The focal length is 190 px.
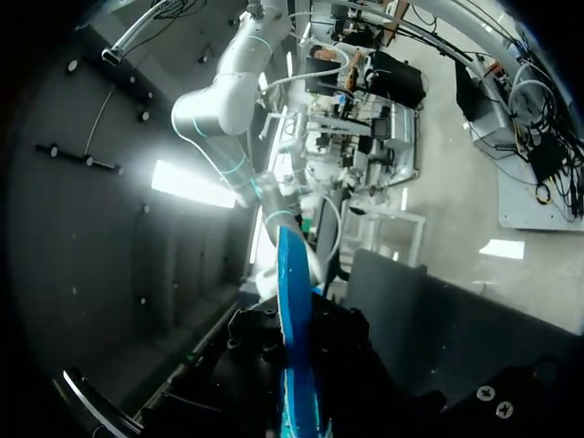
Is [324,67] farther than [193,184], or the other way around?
[193,184]

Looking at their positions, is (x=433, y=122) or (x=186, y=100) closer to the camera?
(x=186, y=100)

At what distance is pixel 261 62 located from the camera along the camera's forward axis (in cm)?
32.1

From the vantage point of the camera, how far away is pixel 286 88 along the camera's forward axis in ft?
15.267

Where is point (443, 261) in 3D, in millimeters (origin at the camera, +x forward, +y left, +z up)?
(982, -954, -240)

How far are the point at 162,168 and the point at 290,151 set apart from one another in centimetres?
127.6

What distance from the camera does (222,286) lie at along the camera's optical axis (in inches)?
188.17

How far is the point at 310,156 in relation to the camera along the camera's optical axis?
360.1 centimetres

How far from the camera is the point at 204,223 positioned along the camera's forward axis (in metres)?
3.636

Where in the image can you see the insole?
(294, 320)

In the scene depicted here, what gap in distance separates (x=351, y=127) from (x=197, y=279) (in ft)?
12.999

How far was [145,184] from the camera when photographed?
1937mm

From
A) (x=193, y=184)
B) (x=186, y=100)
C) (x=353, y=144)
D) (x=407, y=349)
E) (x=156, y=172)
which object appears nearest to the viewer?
(x=407, y=349)

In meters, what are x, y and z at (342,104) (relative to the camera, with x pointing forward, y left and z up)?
(1.916, -0.525, 1.420)

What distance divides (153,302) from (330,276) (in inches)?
116.61

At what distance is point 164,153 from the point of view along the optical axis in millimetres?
2110

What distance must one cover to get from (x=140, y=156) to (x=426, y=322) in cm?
281.9

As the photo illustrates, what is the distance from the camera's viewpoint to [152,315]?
90.32 inches
